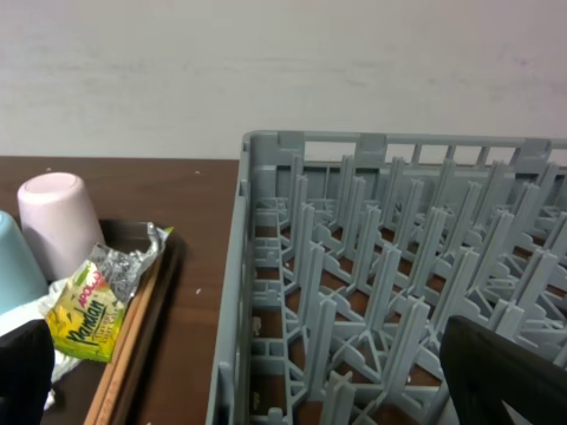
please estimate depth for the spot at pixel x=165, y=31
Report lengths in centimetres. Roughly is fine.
~51 cm

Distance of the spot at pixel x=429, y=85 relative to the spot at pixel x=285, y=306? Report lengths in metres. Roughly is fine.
~0.42 m

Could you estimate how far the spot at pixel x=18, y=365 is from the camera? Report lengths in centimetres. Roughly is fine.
~8 cm

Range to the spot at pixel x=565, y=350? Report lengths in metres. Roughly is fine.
~0.27 m

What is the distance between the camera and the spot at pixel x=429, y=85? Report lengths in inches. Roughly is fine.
~23 in

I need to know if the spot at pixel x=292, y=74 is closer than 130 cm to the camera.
yes

